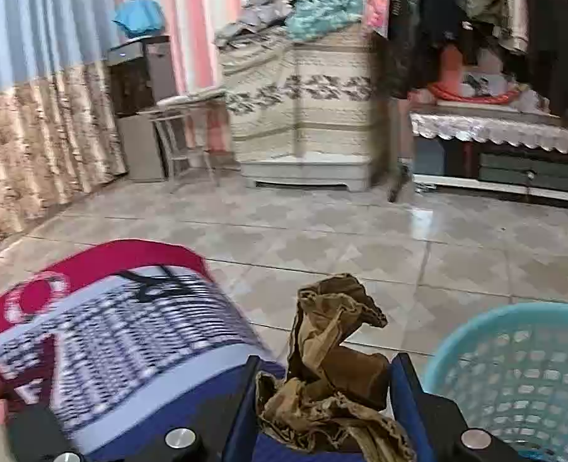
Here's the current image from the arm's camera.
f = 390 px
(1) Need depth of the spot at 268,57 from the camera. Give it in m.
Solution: 1.80 m
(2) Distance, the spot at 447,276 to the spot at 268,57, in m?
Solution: 1.33 m
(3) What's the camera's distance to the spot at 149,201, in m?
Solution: 2.31 m
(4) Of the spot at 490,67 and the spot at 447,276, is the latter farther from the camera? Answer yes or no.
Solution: No
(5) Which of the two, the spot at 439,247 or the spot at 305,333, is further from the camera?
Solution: The spot at 439,247
